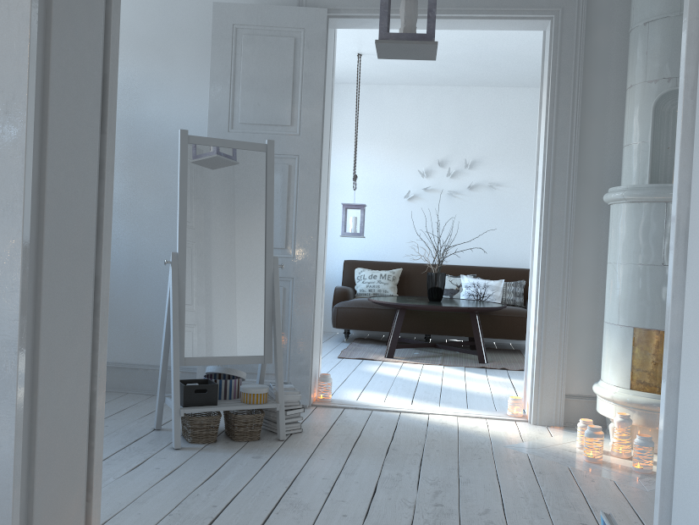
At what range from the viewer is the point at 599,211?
4270 mm

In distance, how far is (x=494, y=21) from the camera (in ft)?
14.3

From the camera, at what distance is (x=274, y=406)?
367 centimetres

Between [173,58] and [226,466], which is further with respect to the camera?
[173,58]

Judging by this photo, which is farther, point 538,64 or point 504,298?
point 504,298

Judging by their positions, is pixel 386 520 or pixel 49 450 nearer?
pixel 49 450

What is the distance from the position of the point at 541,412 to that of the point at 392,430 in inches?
36.1

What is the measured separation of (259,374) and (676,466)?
268 centimetres

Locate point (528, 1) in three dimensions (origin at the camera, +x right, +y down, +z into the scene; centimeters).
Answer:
(102, -148, 426)

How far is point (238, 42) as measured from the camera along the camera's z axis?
438cm

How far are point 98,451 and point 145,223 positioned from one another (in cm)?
302

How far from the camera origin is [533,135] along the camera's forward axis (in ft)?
26.9

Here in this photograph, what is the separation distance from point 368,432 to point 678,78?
236 cm

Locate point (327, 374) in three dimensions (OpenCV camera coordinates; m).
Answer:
(-0.13, 0.69, 4.65)

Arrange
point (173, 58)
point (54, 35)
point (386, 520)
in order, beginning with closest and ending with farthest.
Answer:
point (54, 35), point (386, 520), point (173, 58)

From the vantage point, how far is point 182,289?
11.8ft

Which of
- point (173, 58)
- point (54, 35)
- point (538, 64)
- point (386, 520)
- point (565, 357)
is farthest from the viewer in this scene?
point (538, 64)

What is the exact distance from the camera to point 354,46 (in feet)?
22.6

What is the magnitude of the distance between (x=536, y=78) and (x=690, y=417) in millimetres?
6813

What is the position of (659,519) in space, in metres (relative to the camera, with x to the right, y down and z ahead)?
(0.66, 0.55, 1.60)

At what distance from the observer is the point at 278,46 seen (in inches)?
173

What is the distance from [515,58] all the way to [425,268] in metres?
2.37

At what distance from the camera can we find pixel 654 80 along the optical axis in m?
3.76
